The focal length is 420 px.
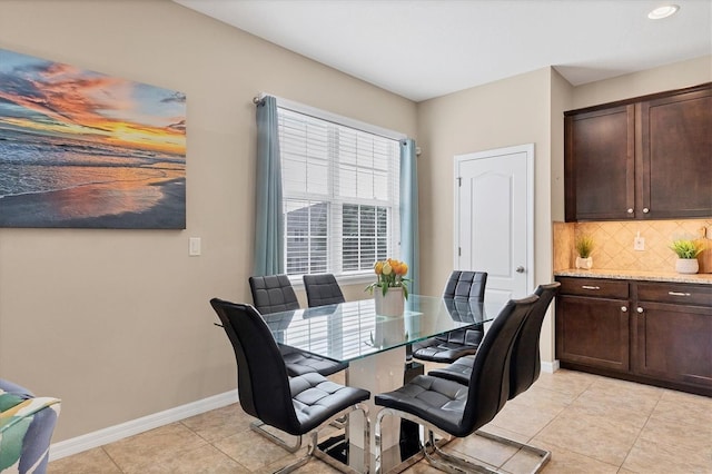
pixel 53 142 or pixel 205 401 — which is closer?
pixel 53 142

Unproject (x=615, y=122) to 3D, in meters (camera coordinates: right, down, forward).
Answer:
(2.46, -1.08, 3.98)

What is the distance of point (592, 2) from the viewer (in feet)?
9.42

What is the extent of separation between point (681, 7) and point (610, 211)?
175 cm

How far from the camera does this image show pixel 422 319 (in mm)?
2559

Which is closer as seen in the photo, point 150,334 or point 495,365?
point 495,365

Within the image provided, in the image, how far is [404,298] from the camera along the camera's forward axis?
8.72ft

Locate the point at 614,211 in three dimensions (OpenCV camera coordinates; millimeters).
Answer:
(2450, -237, 3986)

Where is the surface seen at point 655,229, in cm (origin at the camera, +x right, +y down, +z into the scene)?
(289, -7, 405)

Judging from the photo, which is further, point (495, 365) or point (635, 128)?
point (635, 128)

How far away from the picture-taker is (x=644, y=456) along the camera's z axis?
94.0 inches

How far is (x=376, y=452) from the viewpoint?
7.29 ft

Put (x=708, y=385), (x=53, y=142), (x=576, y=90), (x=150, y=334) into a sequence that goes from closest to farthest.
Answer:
(x=53, y=142)
(x=150, y=334)
(x=708, y=385)
(x=576, y=90)

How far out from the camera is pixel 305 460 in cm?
231

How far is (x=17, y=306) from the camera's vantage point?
2250mm

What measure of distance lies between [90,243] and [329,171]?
2.13m

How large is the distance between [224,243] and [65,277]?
3.34 feet

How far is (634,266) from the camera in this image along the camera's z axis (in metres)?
4.18

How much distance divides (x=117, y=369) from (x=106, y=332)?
25 centimetres

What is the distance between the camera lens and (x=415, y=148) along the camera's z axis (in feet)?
15.8

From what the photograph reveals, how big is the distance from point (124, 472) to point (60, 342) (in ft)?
2.64

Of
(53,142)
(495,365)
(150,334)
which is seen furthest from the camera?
(150,334)

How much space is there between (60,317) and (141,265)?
1.69 feet
